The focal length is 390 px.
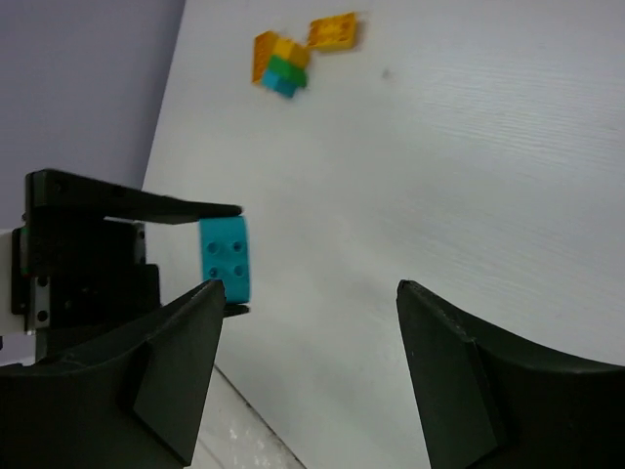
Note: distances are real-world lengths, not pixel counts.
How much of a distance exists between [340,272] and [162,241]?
1.325 ft

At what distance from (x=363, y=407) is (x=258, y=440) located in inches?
7.19

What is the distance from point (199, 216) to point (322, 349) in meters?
0.24

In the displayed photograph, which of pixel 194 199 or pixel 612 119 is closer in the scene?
pixel 612 119

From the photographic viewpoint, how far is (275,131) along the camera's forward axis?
1.655 ft

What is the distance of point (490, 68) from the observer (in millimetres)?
326

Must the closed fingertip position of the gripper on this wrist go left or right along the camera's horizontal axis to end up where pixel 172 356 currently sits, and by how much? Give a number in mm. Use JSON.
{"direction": "left", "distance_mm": 35}

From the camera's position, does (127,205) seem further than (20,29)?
No

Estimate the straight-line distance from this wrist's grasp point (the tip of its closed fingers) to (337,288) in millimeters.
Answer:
279

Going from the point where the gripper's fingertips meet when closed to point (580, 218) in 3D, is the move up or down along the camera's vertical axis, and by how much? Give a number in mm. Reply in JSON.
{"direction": "up", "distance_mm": 31}

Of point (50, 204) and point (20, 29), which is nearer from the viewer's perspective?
point (50, 204)

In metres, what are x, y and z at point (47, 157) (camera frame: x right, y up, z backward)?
(-0.459, 0.132, -0.667)

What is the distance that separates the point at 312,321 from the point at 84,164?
550 mm

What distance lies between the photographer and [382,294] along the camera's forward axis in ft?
1.26

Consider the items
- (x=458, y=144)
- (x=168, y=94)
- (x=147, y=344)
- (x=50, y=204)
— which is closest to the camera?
(x=147, y=344)

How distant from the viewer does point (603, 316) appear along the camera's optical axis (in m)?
0.27

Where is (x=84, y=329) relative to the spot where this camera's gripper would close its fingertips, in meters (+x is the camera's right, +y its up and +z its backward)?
(-0.134, -0.037, -0.078)

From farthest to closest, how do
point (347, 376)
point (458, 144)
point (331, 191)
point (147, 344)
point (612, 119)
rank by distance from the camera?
point (331, 191)
point (347, 376)
point (458, 144)
point (612, 119)
point (147, 344)

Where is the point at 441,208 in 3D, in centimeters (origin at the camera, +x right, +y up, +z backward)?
(12.1, 2.2, -34.9)

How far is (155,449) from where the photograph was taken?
0.09 meters

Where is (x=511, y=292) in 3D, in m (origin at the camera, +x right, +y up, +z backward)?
(0.162, -0.048, -0.306)

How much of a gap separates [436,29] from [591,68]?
0.14m

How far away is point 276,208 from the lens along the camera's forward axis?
1.625ft

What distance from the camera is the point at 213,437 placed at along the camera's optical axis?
0.56m

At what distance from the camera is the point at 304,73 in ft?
1.53

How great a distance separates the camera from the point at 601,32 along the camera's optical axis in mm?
276

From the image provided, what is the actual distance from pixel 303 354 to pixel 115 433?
0.40 metres
